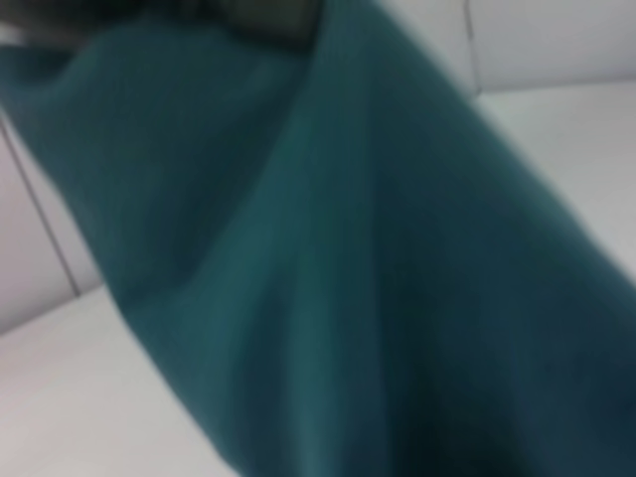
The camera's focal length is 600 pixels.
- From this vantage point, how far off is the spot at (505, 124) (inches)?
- 33.8 inches
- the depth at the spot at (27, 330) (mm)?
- 593 millimeters
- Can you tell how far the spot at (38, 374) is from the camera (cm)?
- 49.7 centimeters
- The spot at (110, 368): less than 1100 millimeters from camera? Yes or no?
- yes
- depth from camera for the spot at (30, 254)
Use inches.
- 24.5 inches
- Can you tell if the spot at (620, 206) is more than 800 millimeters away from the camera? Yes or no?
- no
